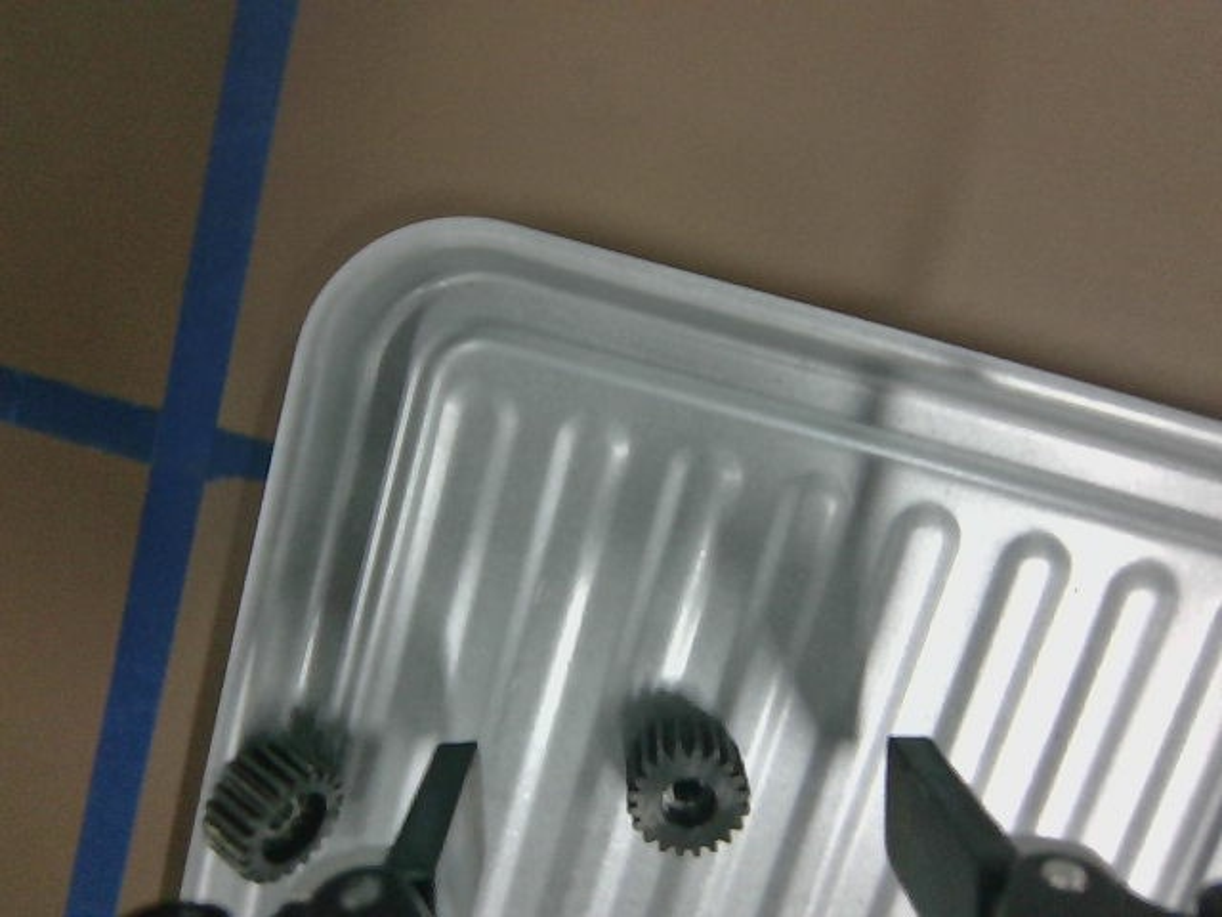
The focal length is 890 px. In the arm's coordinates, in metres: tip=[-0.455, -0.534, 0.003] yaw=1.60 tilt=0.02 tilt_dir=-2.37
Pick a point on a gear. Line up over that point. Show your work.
Gear: at (690, 793)
Spot straight below the gripper: (680, 778)
Offset right in the picture: about 0.002 m
Offset up in the picture: about -0.002 m
Picture right, in the arm's axes = (cos(yaw), sin(yaw)) = (cos(1.60), sin(1.60)) = (-0.029, 1.000)
Picture up, in the arm's axes = (-sin(yaw), cos(yaw)) = (-1.000, -0.029)
Move = offset right * picture right + offset up * picture up = 0.002 * (-0.029, 1.000) + (-0.002) * (-1.000, -0.029) = (0.002, 0.002) m
Goal = tip + move = (-0.455, -0.534) + (0.002, 0.002) = (-0.453, -0.532) m
Distance to move = sqrt(0.002^2 + 0.002^2) = 0.003 m
Lined up before moving (within 0.02 m)? 0.003 < 0.02, so yes
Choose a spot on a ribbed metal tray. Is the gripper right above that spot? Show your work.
Ribbed metal tray: at (583, 478)
Spot straight below the gripper: (680, 778)
Offset right in the picture: about -0.015 m
Offset up in the picture: about 0.054 m
Picture right, in the arm's axes = (cos(yaw), sin(yaw)) = (cos(1.60), sin(1.60)) = (-0.029, 1.000)
Picture up, in the arm's axes = (-sin(yaw), cos(yaw)) = (-1.000, -0.029)
Move = offset right * picture right + offset up * picture up = -0.015 * (-0.029, 1.000) + 0.054 * (-1.000, -0.029) = (-0.054, -0.017) m
Goal = tip + move = (-0.455, -0.534) + (-0.054, -0.017) = (-0.509, -0.551) m
Distance to move = sqrt((-0.054)^2 + (-0.017)^2) = 0.057 m
Lined up (within 0.02 m)? 0.057 >= 0.02, so no
